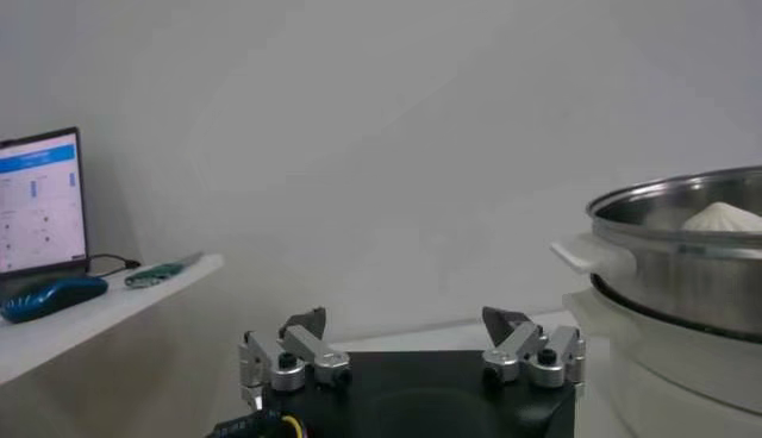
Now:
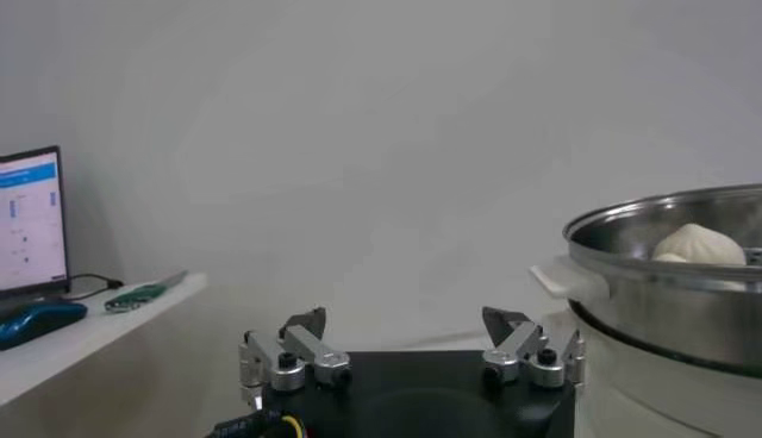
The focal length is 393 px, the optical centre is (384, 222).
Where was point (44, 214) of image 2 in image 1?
[64, 195]
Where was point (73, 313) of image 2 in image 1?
[95, 288]
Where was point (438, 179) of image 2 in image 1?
[455, 161]
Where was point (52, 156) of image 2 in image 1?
[72, 137]
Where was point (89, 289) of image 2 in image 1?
[108, 269]
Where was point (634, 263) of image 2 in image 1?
[663, 234]
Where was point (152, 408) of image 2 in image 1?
[169, 388]
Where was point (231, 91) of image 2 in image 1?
[247, 72]
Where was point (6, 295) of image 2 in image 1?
[29, 274]
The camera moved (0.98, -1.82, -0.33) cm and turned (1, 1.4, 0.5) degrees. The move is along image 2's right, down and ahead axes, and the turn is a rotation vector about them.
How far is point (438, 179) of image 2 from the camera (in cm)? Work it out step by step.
Match in image 1: (455, 161)
Lens distortion: small
Corrected for the turn = (455, 161) rotated by (-1, -1.4, -0.5) degrees = (444, 168)
Parallax in y = 168 - 179 = -11 px
Pixels from centre = 168 - 222 = -54 px
Depth = (focal length * move down - pixels from centre * move ahead) / parallax = (393 * (-1.82) - (-54) * (-0.33)) / (-11) = (-715.26 - 17.82) / (-11) = -733.08 / (-11) = 66.6 cm
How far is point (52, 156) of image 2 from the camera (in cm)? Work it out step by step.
Match in image 1: (72, 137)
Lens distortion: small
Corrected for the turn = (72, 137) rotated by (-1, -1.4, -0.5) degrees = (56, 145)
Parallax in y = 145 - 156 = -11 px
Pixels from centre = 145 - 222 = -77 px
Depth = (focal length * move down - pixels from centre * move ahead) / parallax = (393 * (-1.82) - (-77) * (-0.33)) / (-11) = (-715.26 - 25.41) / (-11) = -740.67 / (-11) = 67.3 cm
